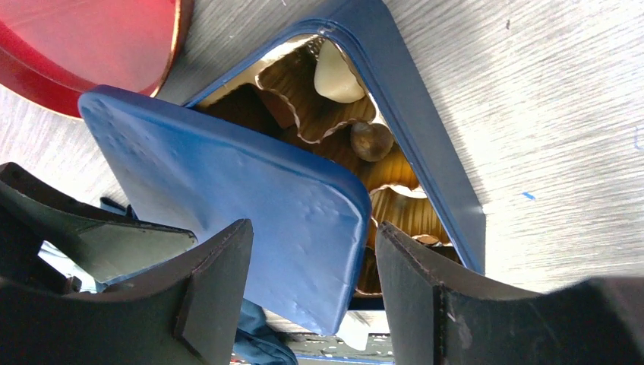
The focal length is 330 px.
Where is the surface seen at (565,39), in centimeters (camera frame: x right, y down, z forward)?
(10.9, -6.5, 14.3)

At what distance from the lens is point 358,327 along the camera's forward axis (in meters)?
0.37

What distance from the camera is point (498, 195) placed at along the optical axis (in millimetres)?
207

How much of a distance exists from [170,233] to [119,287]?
0.17m

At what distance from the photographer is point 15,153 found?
1.368 feet

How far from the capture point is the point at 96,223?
209mm

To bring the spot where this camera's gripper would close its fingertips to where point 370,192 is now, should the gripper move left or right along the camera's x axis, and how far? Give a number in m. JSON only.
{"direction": "right", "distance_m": 0.032}

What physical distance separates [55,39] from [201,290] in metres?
0.28

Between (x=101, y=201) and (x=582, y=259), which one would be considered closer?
(x=582, y=259)

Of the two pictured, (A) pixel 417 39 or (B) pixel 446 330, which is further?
(A) pixel 417 39

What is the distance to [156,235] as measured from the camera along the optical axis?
8.96 inches

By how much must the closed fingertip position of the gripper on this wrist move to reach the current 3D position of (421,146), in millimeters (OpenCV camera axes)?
(51, -36, 1)

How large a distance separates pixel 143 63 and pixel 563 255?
32.3 centimetres

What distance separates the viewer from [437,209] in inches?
6.07

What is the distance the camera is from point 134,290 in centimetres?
6.8

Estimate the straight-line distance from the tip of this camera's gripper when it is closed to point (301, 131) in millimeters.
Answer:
47

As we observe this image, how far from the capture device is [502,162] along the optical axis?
19.2cm

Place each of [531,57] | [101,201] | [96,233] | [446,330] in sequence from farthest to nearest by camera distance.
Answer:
1. [101,201]
2. [96,233]
3. [531,57]
4. [446,330]

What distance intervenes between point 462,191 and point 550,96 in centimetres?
6.3

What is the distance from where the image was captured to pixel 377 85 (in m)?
0.13

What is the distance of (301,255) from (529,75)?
0.15 m

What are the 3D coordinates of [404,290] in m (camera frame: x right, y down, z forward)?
(0.026, 0.031, 0.100)

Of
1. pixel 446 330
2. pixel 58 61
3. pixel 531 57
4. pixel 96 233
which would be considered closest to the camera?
pixel 446 330

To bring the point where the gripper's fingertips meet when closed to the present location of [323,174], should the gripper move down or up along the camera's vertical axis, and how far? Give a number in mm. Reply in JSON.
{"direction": "up", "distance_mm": 23}

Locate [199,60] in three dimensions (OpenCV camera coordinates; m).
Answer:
(-0.081, -0.086, 0.222)

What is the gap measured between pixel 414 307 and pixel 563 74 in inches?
5.47

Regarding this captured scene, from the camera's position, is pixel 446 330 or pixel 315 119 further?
pixel 315 119
